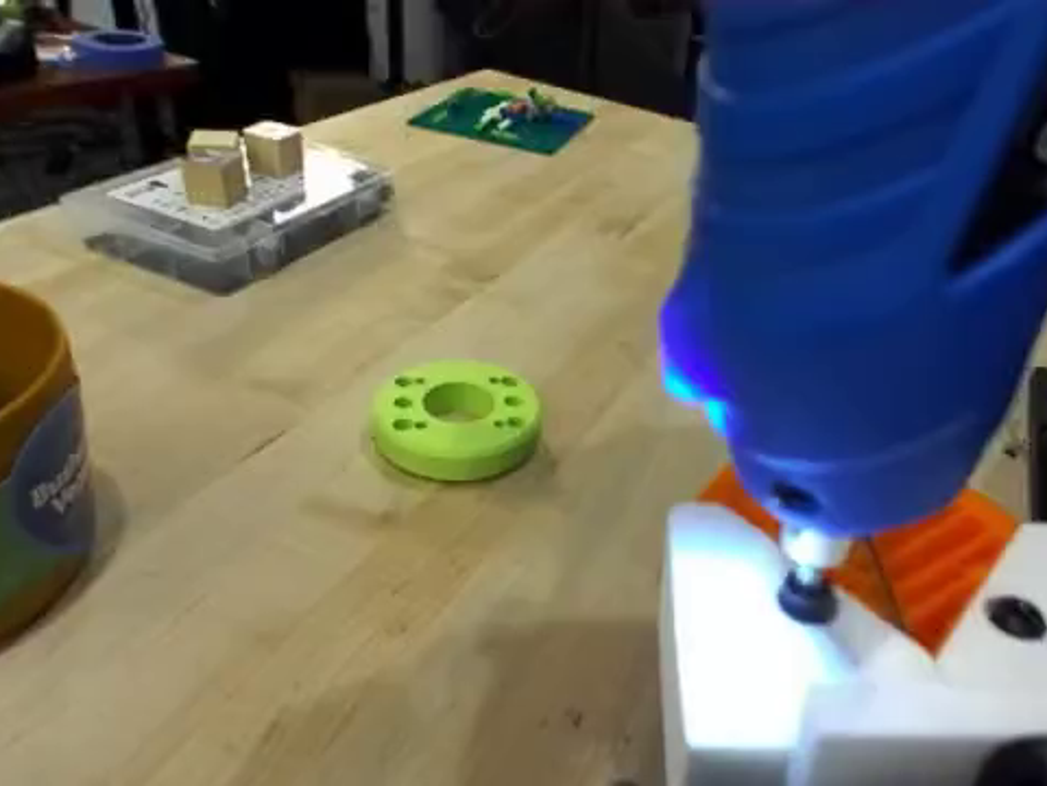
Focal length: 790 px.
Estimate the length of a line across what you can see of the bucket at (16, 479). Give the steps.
True size ≈ 13.0 cm
Edge pixels: (17, 291), (17, 632)
Apparent size = 632 - 291 = 341 px
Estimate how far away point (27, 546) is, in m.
0.282
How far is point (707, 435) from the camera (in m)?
0.464
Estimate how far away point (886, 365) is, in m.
0.103
